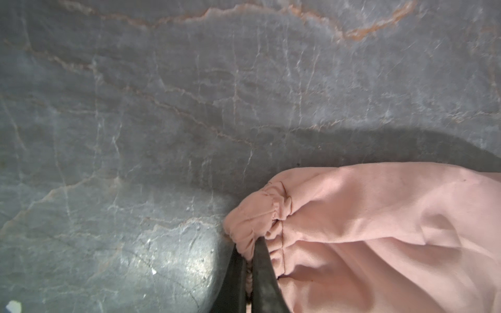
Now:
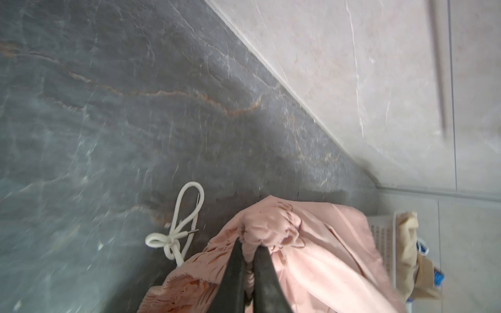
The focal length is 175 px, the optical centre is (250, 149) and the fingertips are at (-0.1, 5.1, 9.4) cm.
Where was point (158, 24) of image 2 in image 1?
out of view
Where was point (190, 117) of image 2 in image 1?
[269, 56]
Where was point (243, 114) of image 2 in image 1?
[376, 35]
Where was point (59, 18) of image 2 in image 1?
out of view
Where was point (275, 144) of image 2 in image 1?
[442, 94]
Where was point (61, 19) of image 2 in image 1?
out of view
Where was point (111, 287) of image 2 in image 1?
out of view
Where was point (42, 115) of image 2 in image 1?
[39, 85]
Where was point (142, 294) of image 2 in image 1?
out of view
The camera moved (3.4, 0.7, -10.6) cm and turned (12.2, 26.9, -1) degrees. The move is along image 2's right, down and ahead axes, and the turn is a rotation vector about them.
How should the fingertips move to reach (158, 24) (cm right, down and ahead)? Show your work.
Same point in image 1: out of view, so can't triangulate
Estimated depth ≈ 20.1 cm
Right of the camera ≈ -10.6 cm
Down from the camera ≈ -13.4 cm
Offset = (right, down, depth) - fingertips = (-10.6, -13.4, 20.1) - (-0.1, 5.1, 9.4) = (-10.5, -18.5, 10.7) cm
If I closed now, would that point be between the fingertips? no
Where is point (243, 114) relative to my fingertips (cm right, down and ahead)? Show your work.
Same point in image 1: (376, 35)
Lens distortion: small
Corrected for the turn = (376, 35) rotated by (-12.2, -26.9, 1) degrees = (272, 98)
Shift in x = 272 - 243 = 29 px
Pixels from centre = 272 - 250 = 22 px
Depth = (focal length × move right - pixels from centre × move ahead) / shift = (175 × 3.4 - 22 × (-10.6)) / 29 = (595 - (-233.2)) / 29 = 828.2 / 29 = 28.6 cm
Right of the camera ≈ -1.1 cm
Down from the camera ≈ -5.3 cm
Offset = (right, down, depth) - fingertips = (-1.1, -5.3, 28.6) - (-0.1, 5.1, 9.4) = (-1.0, -10.4, 19.2) cm
If I closed now, would that point be between the fingertips? no
